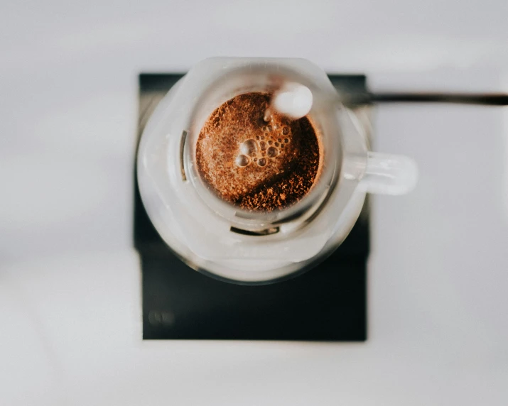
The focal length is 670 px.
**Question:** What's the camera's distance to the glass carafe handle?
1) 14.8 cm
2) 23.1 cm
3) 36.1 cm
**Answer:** 3)

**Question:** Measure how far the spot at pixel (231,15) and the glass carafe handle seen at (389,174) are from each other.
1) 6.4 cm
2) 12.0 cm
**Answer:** 2)

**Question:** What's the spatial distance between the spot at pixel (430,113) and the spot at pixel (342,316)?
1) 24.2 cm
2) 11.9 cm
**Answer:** 2)

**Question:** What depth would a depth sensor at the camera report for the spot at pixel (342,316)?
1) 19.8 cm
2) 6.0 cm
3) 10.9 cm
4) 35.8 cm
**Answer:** 4)

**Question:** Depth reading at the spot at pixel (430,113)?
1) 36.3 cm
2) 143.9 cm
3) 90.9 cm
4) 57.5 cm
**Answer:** 1)

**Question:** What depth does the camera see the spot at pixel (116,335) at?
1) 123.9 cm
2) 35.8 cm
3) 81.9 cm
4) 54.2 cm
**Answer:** 2)

